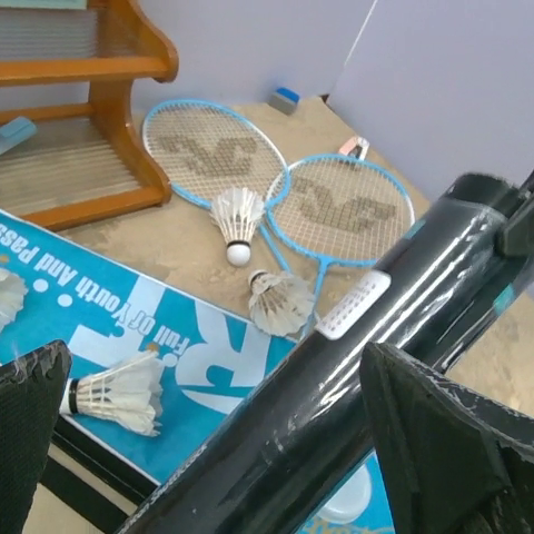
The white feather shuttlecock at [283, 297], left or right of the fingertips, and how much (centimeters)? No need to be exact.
Right by 4 cm.
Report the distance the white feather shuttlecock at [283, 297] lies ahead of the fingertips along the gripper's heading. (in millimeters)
236 mm.
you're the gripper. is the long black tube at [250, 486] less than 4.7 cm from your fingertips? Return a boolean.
False
